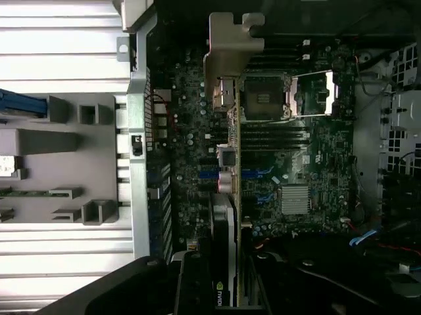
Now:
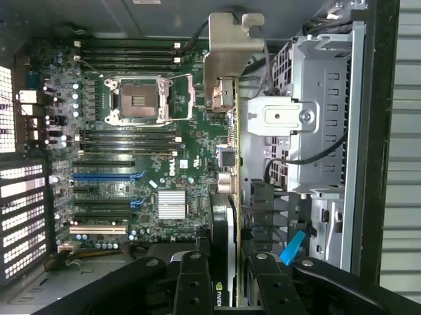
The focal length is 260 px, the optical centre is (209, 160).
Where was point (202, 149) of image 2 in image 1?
[324, 145]
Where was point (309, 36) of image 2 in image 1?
out of view
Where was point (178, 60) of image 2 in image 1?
[308, 57]
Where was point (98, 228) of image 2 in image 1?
hidden
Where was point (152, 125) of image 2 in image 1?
[276, 121]
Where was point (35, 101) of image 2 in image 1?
[170, 99]
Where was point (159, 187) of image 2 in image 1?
[282, 183]
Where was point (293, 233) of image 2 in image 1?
out of view
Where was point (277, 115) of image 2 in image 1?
out of view
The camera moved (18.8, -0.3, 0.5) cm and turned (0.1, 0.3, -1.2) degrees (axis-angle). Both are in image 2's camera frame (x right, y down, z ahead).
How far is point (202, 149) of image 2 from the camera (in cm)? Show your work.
In image 1: (324, 145)
Lens distortion: small
With the camera's turn undone = (324, 145) rotated by (-0.1, -0.3, 1.2) degrees = (323, 148)
Parallax in x = 323 - 202 = 121 px
Pixels from centre = 323 - 209 = 114 px
Depth = (focal length * move right - pixels from centre * move ahead) / parallax = (260 * 18.8 - 114 * 0.5) / 121 = (4888 - 57) / 121 = 4831 / 121 = 39.9 cm
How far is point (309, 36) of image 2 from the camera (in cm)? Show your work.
In image 1: out of view, so can't triangulate
Depth: about 25.8 cm
